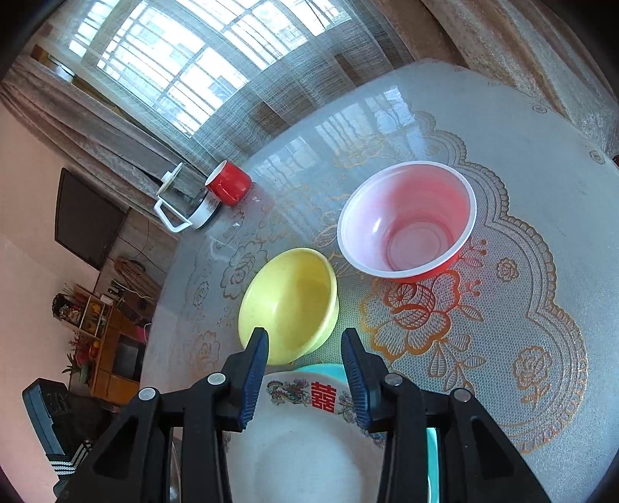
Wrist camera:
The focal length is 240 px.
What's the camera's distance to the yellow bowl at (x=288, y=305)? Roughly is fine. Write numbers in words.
twenty-six centimetres
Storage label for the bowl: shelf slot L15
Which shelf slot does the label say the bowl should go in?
Slot L15
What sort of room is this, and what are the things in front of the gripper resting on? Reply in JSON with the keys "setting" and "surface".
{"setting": "a room in a home", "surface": "a table with a shiny, flower-patterned cover"}
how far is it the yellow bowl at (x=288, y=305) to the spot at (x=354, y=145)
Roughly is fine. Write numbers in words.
twenty-eight centimetres
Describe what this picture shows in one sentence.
A black two-fingered gripper reaches over a table with a floral-patterned cover that holds several bowls, a red mug and a glass pot with a white handle, with a curtained window behind.
